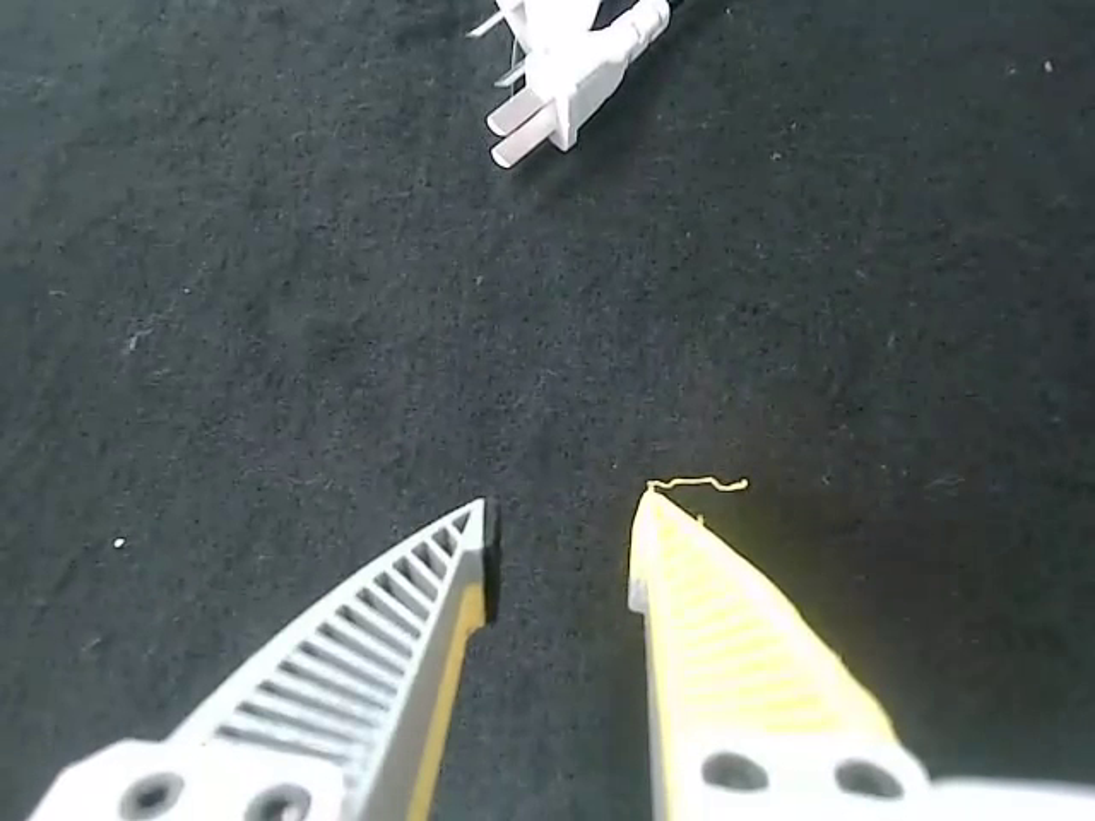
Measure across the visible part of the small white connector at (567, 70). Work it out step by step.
True size ~ 2.0 cm
Opposite edges: (538, 47), (605, 101)
Size in the image = sqrt((605 - 538)**2 + (101 - 47)**2) = 86 px
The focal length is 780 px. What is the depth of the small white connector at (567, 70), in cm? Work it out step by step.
Distance from the camera = focal length * true size / size in the image = 780 * 2.0 / 86 = 18.1 cm
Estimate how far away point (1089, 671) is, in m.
0.13
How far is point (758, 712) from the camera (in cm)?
8.6
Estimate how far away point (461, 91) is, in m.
0.20
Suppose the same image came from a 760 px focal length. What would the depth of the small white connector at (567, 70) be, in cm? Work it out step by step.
Distance from the camera = focal length * true size / size in the image = 760 * 2.0 / 86 = 17.7 cm
